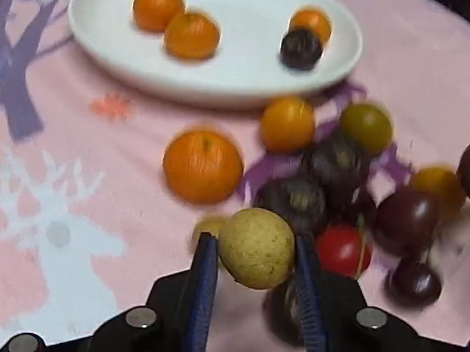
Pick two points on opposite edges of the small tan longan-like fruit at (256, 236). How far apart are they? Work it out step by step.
Real span ≈ 2.6 cm
Edges: (256, 208), (256, 289)
Span in the image = 289 - 208 = 81 px
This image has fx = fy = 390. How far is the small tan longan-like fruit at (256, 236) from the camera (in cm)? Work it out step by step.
Depth = focal length * real span / span in the image = 390 * 2.6 / 81 = 12.5 cm
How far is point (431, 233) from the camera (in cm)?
19.7
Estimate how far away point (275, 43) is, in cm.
34.1
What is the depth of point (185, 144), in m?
0.20
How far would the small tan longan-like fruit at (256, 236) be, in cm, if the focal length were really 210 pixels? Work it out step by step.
Depth = focal length * real span / span in the image = 210 * 2.6 / 81 = 6.7 cm
